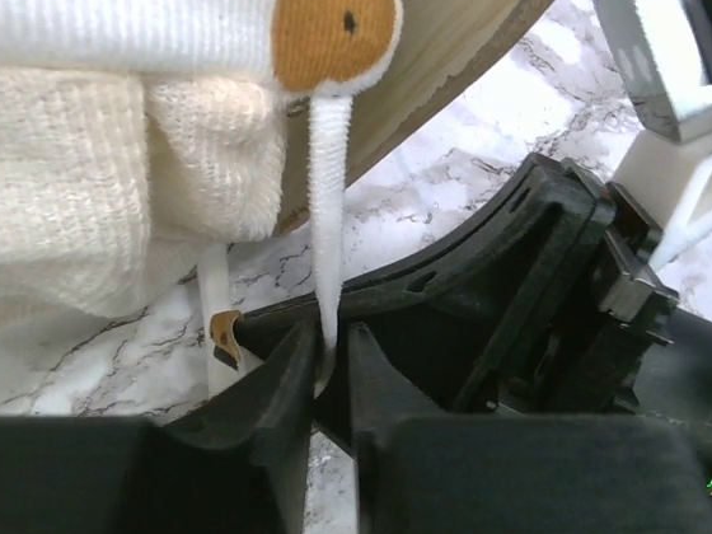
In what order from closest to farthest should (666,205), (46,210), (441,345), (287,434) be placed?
(46,210)
(287,434)
(666,205)
(441,345)

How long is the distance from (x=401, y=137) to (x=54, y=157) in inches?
3.56

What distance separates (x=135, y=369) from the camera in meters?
0.19

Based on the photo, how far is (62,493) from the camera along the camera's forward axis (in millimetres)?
30

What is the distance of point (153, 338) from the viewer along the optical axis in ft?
0.63

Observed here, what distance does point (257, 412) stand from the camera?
82 millimetres

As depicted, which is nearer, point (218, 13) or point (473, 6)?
point (218, 13)

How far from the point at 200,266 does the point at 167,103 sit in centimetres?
13.8

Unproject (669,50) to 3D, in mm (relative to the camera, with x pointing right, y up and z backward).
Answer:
(67, 46, -106)

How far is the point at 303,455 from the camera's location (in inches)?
4.45

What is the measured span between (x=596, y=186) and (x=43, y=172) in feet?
0.38

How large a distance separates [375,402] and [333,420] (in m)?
0.08

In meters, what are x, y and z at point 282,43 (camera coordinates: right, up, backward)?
(-0.011, 0.034, -0.076)

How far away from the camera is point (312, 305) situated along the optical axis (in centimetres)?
15.6

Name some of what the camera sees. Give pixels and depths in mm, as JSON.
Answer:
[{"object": "white strap", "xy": [329, 214], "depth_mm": 101}]

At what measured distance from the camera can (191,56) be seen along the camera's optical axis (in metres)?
0.07

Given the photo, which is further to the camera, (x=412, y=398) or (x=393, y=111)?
(x=393, y=111)

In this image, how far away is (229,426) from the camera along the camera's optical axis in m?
0.07
